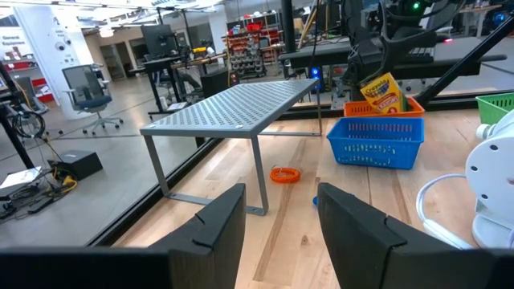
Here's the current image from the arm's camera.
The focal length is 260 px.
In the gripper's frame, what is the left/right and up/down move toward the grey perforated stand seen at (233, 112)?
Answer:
Left 0.054 metres, down 0.038 metres
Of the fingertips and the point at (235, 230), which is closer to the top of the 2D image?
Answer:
The fingertips
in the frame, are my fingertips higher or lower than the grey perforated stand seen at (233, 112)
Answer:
Lower
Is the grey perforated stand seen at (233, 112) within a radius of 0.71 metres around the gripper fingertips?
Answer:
Yes
